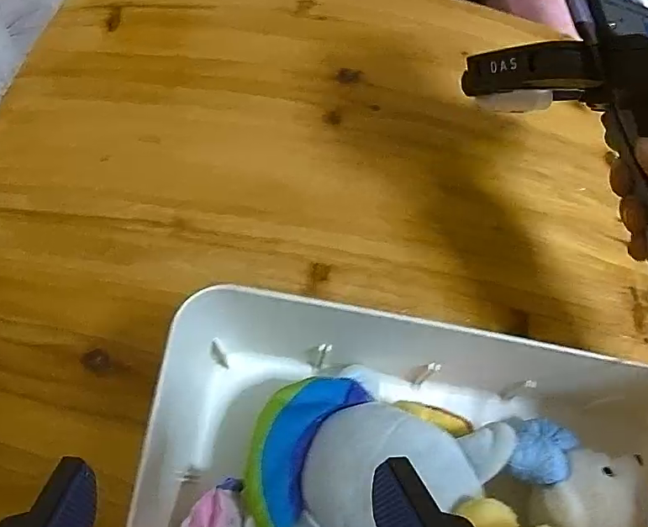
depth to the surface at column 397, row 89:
401 millimeters.
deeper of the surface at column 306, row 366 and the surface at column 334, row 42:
The surface at column 334, row 42.
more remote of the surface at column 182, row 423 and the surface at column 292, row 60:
The surface at column 292, row 60.
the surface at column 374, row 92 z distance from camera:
398 millimeters.
